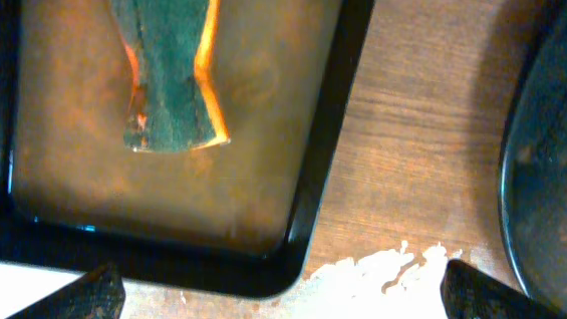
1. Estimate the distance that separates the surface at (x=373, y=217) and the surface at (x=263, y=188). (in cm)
Straight line: 8.1 cm.
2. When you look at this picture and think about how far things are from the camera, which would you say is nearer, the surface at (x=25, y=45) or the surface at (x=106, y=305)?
The nearer one is the surface at (x=106, y=305).
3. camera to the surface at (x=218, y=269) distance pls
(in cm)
20.3 cm.
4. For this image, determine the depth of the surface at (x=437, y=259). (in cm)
Roughly 24.2 cm.
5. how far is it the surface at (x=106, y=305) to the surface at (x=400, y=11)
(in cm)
They're about 21.0 cm apart.
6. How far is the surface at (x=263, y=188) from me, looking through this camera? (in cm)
21.3 cm or so.
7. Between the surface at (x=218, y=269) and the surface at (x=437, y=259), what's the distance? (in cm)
Approximately 16.1 cm.
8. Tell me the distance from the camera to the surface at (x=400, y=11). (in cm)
20.0 cm or so.
